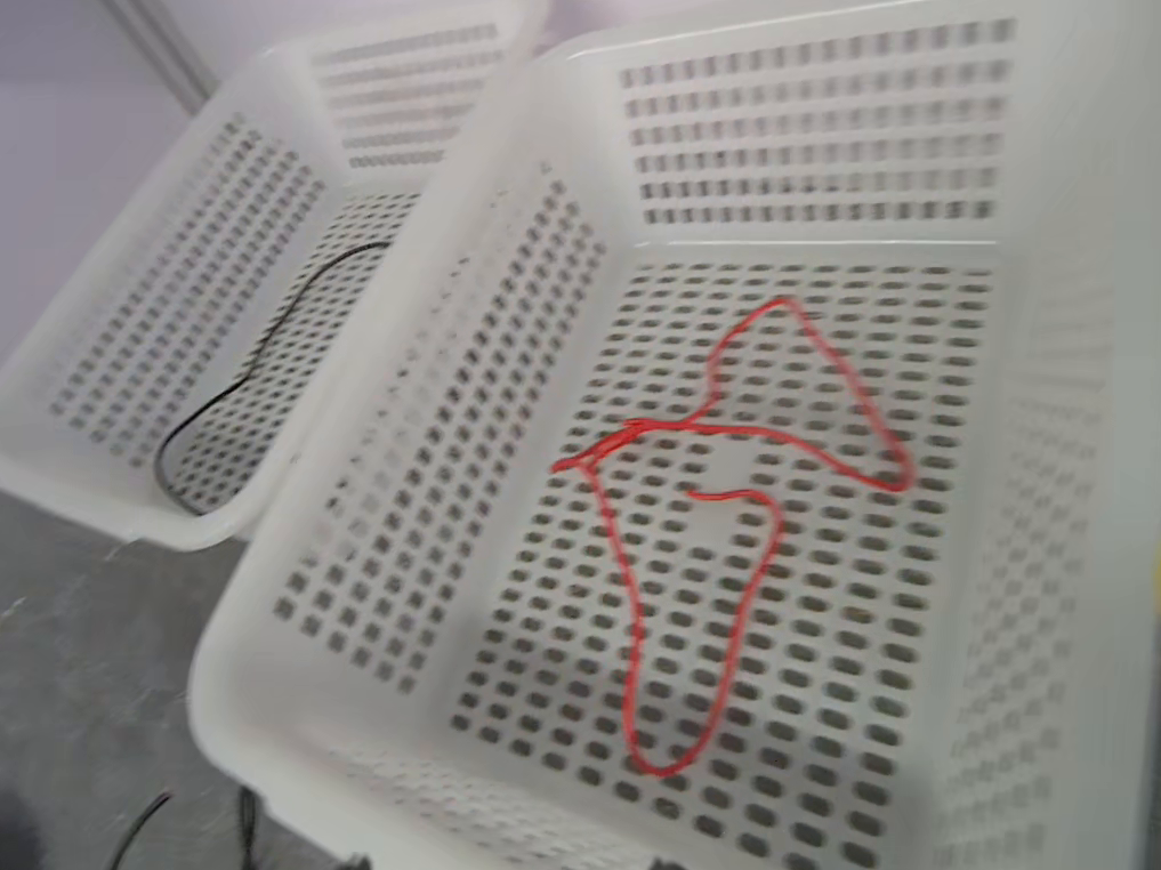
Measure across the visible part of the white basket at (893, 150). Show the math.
Actual span ≈ 26.2 cm
Edges: (276, 502), (1149, 567)
Span in pixels = sqrt((1149 - 276)^2 + (567 - 502)^2) = 875 px
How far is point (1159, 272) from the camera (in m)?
0.20
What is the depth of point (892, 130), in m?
0.33
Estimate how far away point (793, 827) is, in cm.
26.1
